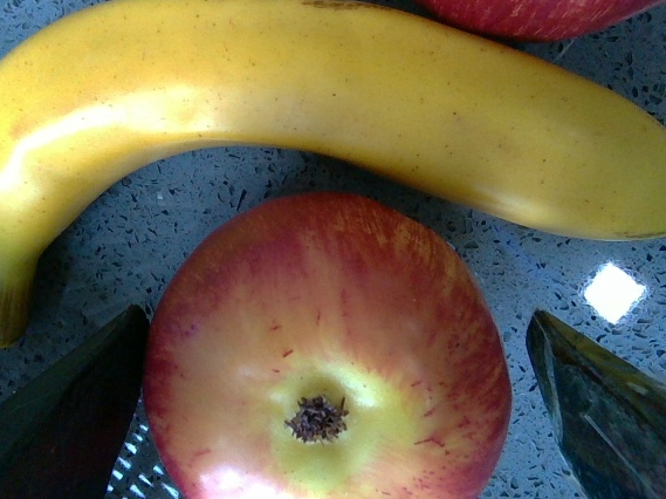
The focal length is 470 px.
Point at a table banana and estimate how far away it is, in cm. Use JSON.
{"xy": [131, 82], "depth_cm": 10.1}
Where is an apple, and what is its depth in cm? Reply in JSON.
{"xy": [327, 355], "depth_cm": 7.1}
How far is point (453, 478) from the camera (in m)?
0.073
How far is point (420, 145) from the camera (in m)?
0.099
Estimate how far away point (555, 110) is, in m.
0.096
